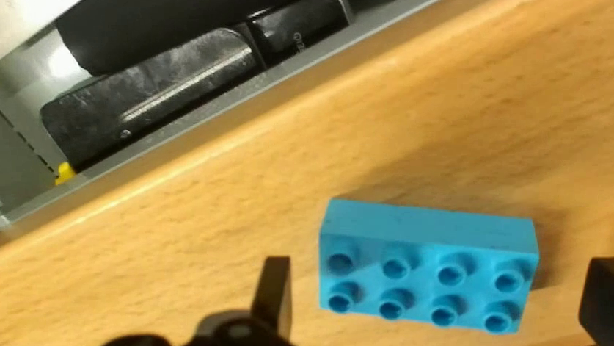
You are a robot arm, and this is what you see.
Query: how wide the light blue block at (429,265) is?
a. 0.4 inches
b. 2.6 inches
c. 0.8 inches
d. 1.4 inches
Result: d. 1.4 inches
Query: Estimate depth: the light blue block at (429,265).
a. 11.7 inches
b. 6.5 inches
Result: b. 6.5 inches
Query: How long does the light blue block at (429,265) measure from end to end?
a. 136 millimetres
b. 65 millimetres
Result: b. 65 millimetres
